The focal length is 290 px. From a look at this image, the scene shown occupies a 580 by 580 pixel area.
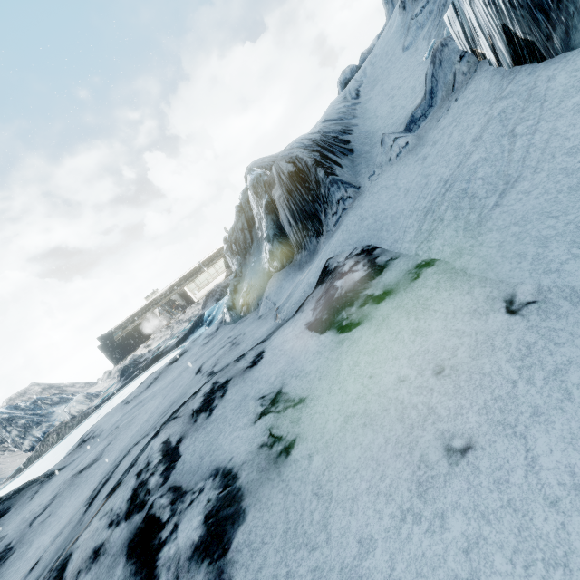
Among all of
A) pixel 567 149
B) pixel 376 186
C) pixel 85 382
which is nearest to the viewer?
pixel 567 149

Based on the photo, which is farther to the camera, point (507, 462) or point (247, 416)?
point (247, 416)

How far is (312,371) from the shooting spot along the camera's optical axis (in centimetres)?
327

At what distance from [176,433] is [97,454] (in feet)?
19.6

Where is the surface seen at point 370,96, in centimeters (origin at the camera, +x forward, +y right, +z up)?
(965, 267, 644)

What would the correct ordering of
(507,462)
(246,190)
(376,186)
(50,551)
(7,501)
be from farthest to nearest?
1. (246,190)
2. (7,501)
3. (376,186)
4. (50,551)
5. (507,462)

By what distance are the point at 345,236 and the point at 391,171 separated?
1.59 metres

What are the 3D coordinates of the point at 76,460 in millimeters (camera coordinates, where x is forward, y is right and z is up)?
(8898, -6549, -5242)

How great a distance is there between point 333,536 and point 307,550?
0.18 metres

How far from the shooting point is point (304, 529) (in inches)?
71.0

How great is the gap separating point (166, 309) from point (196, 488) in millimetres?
50135

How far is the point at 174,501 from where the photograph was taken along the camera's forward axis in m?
2.67

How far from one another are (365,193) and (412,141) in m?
1.29

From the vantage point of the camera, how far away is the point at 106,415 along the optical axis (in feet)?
41.3

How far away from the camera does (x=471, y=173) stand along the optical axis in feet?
11.8

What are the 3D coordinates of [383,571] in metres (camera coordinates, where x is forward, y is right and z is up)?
(1.39, 0.45, -1.35)

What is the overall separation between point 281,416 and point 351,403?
778mm

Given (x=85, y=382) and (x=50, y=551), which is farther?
(x=85, y=382)

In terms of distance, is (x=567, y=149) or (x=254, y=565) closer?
(x=254, y=565)

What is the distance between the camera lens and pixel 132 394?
1244cm

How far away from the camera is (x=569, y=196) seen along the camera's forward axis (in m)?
2.34

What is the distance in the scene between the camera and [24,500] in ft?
26.9

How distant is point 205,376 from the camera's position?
6430mm
